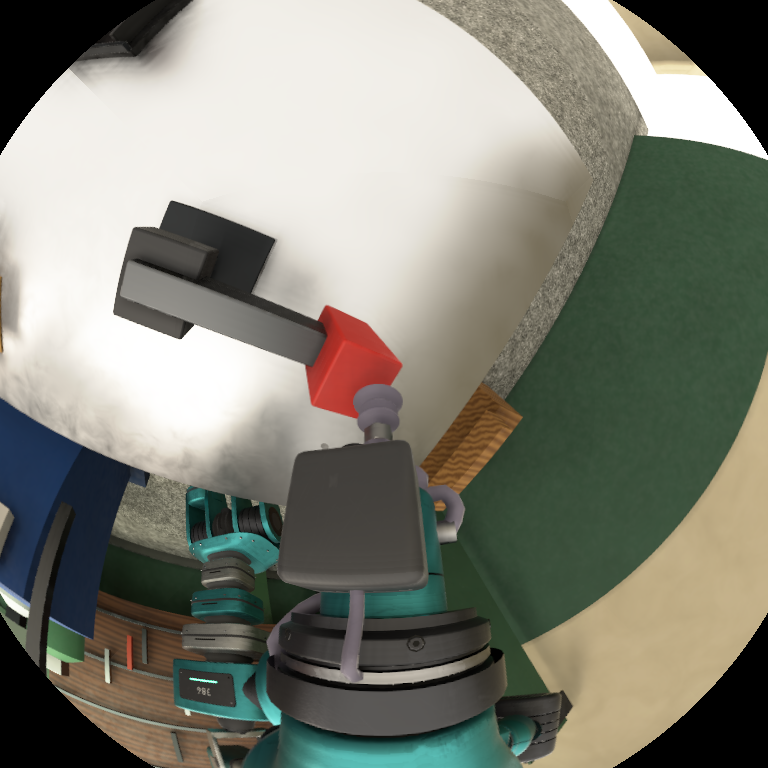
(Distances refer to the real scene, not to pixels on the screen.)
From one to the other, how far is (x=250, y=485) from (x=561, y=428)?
1.698m

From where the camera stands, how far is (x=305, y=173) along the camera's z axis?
227 mm

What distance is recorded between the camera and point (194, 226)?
0.571 ft

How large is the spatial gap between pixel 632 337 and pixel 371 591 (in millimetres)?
1895

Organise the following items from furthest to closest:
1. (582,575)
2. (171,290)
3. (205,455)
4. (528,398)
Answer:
1. (528,398)
2. (582,575)
3. (205,455)
4. (171,290)

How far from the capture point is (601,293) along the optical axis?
4.465ft

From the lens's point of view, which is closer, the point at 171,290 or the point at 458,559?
the point at 171,290

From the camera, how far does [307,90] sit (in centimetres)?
16.5

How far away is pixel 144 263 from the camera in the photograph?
0.102 m

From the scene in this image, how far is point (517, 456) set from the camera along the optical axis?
1641 millimetres

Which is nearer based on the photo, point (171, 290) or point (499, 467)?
point (171, 290)

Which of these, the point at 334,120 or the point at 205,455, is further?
the point at 205,455

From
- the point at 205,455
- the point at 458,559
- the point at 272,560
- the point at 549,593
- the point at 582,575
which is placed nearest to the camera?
the point at 205,455

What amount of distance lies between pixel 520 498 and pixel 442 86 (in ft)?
6.330

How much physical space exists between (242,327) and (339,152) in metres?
0.246

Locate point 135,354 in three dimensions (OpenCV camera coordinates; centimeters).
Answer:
(-33.2, -3.9, 25.0)

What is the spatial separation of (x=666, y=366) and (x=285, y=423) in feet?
5.967

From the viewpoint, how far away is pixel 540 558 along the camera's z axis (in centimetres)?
121.5

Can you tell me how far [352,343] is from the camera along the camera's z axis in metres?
0.139

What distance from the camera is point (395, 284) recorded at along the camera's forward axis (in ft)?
1.089

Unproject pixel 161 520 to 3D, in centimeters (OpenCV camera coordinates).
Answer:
(-177.3, 108.8, 142.9)

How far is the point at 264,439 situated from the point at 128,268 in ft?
1.082

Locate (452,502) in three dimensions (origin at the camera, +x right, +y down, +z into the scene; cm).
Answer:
(2.4, 4.2, 8.6)
